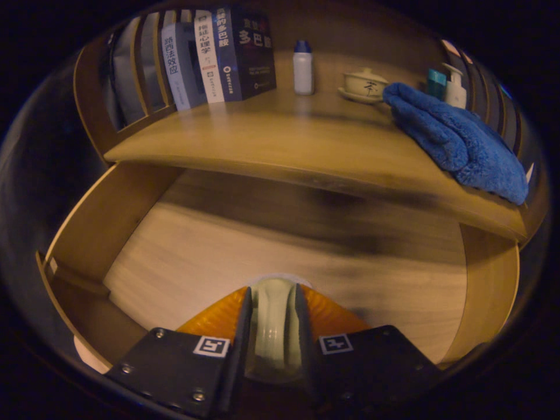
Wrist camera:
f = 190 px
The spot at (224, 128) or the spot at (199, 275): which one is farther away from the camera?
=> spot at (199, 275)
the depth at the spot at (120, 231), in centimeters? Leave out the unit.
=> 22.3
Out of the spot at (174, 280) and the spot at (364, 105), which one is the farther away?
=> spot at (364, 105)
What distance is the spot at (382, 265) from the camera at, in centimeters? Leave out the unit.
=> 19.8
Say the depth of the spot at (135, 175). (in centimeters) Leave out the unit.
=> 22.1
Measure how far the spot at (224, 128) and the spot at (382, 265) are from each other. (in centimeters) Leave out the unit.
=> 24.5
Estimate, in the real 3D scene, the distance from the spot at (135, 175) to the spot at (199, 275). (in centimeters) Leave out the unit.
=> 19.4
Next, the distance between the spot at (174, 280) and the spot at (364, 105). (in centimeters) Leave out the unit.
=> 40.3
